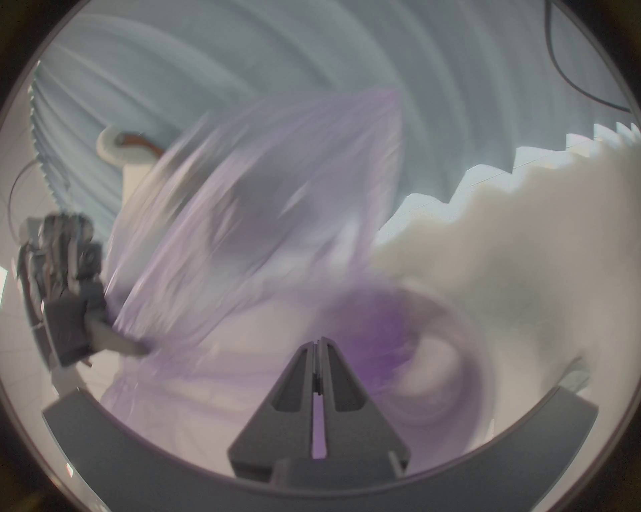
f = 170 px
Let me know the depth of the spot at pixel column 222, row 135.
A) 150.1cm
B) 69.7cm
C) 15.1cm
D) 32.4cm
D

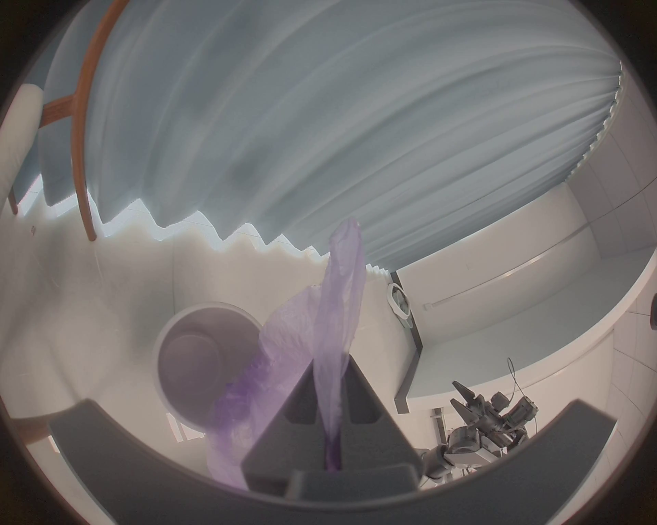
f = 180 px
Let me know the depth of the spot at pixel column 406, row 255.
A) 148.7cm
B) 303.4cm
A

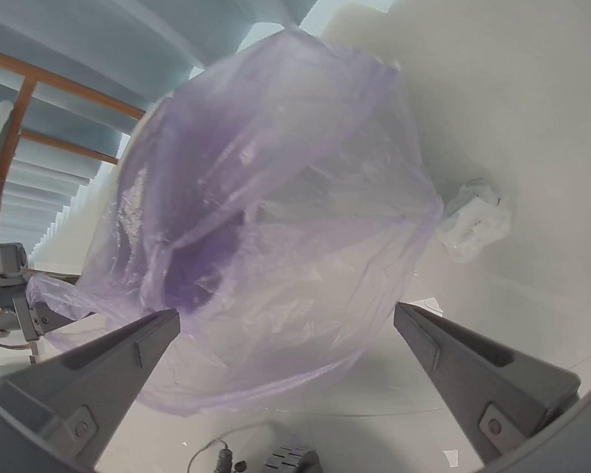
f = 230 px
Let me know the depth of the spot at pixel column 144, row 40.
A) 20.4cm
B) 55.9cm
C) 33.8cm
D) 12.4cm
C

